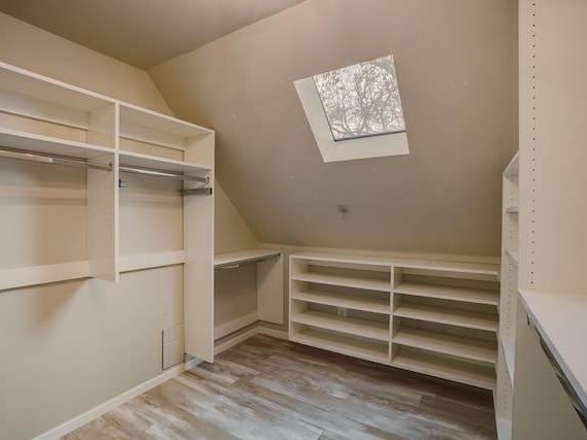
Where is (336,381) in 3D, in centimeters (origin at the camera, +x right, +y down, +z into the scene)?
(35, 132, 252)

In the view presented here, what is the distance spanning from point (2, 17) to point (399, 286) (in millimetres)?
3201

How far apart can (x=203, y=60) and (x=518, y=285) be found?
2.23 m

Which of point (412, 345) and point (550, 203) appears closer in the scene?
point (550, 203)

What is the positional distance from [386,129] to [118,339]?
249 centimetres

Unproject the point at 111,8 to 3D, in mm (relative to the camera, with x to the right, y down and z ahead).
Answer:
(-1003, -1169, 1711)

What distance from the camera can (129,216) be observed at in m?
2.29

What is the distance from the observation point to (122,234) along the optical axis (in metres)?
2.25

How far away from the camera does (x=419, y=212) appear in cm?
247

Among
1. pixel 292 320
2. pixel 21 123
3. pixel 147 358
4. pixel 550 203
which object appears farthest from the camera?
pixel 292 320

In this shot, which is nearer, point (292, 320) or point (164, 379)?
point (164, 379)

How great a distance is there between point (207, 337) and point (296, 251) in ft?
4.27

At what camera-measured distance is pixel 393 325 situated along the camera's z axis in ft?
8.59

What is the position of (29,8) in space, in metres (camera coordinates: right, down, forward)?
(-1.46, -1.17, 1.71)

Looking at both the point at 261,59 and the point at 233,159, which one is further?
the point at 233,159

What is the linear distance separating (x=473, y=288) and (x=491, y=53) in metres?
1.82

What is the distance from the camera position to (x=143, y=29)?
74.7 inches

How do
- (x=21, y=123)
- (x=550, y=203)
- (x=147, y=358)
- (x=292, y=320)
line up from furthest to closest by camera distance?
(x=292, y=320) → (x=147, y=358) → (x=21, y=123) → (x=550, y=203)

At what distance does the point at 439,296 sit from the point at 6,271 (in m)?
2.81

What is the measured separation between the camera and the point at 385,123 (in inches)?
90.6

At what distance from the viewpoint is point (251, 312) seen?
3.55 m

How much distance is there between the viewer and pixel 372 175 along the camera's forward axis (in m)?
2.37

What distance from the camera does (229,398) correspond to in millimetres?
2280
